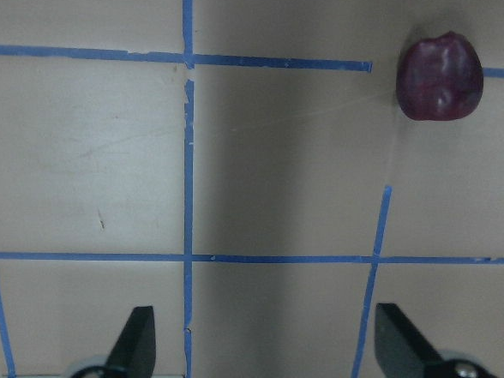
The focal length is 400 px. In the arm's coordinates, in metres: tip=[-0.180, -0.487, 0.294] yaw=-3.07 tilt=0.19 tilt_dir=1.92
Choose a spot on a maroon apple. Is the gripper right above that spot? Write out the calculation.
Maroon apple: pixel (440, 71)
Going straight down, the gripper lands at: (230, 147)
Error right in the picture ≈ 0.205 m
Error up in the picture ≈ 0.081 m
Picture right, in the arm's axes = (cos(yaw), sin(yaw)) = (cos(-3.07), sin(-3.07)) = (-0.997, -0.072)
Picture up, in the arm's axes = (-sin(yaw), cos(yaw)) = (0.072, -0.997)
Move = error right × picture right + error up × picture up = 0.205 × (-0.997, -0.072) + 0.081 × (0.072, -0.997) = (-0.199, -0.096) m
Target = tip + move = (-0.180, -0.487) + (-0.199, -0.096) = (-0.379, -0.583) m
Length of the move = √((-0.199)² + (-0.096)²) = 0.221 m
Lined up (within 0.02 m)? 0.221 ≥ 0.02, so no
